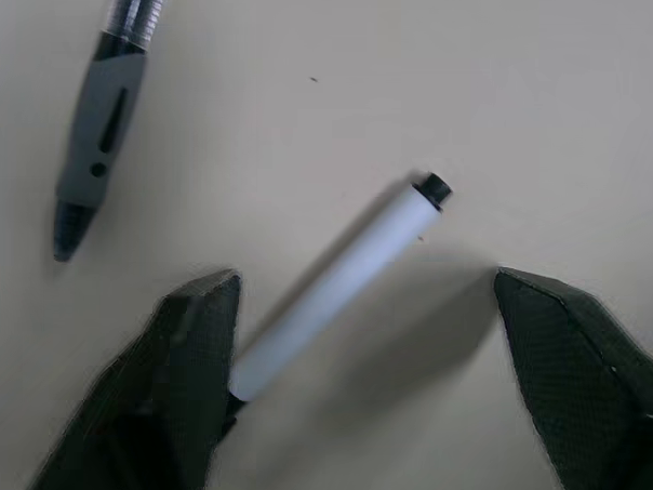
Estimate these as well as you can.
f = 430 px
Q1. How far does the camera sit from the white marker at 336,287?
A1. 9.8 cm

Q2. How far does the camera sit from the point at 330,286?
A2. 9.8 cm

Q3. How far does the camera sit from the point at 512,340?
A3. 9.5 cm

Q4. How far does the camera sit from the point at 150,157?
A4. 9.7 cm

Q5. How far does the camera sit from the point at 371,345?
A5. 10.1 cm

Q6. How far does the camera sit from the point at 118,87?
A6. 9.4 cm

